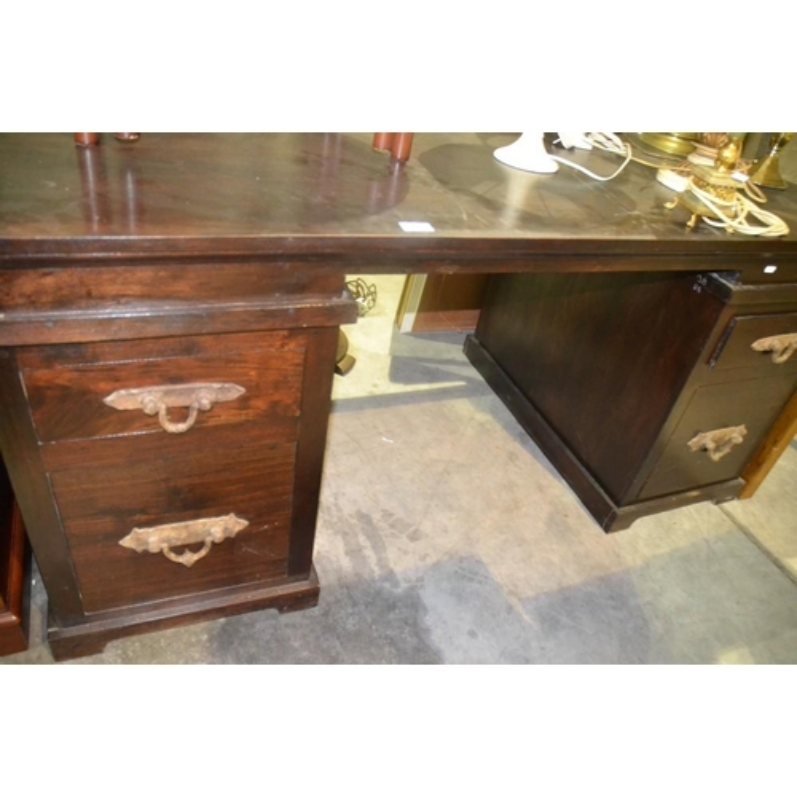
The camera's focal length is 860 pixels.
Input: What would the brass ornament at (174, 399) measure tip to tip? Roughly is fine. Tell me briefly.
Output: Roughly 181 millimeters at its longest.
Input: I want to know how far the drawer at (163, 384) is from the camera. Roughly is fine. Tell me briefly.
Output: I'd estimate 1108 millimeters.
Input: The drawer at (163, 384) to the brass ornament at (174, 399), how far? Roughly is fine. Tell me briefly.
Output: It comes to 23 millimeters.
